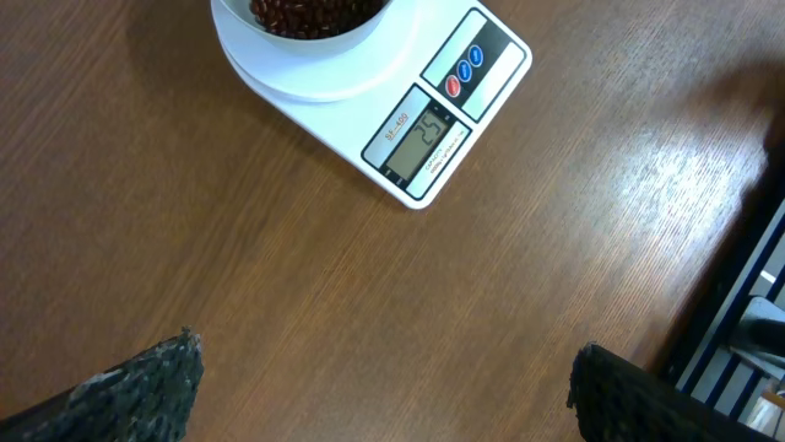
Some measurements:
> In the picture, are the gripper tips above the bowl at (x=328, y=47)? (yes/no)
no
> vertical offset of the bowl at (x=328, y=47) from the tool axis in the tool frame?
up 6.1 centimeters
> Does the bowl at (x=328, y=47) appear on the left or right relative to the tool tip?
left
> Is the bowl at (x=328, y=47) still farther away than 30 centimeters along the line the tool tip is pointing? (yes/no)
no
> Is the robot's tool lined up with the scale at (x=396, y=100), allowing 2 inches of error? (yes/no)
yes
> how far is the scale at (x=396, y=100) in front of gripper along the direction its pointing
22.6 centimeters
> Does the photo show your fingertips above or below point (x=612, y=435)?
above
